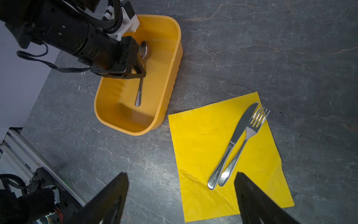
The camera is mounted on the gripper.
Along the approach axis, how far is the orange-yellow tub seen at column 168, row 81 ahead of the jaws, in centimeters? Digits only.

18.3

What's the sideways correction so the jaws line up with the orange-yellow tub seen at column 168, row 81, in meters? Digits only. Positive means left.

+0.021

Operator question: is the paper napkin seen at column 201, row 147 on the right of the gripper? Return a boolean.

True

